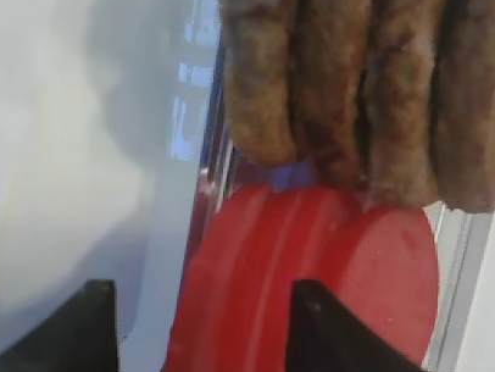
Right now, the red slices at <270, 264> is 0.039 meters from the gripper tips.
